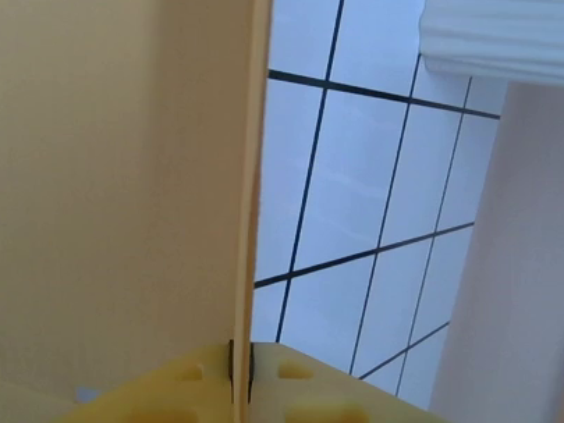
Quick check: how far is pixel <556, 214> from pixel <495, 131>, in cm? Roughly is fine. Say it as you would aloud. ten centimetres
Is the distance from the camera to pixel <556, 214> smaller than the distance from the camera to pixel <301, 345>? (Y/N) N
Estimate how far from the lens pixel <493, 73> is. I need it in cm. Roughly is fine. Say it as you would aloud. thirty-three centimetres
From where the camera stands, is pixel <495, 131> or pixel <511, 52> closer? pixel <511, 52>
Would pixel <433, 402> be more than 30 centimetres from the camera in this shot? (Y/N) Y
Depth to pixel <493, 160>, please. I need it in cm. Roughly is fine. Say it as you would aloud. fifty-three centimetres
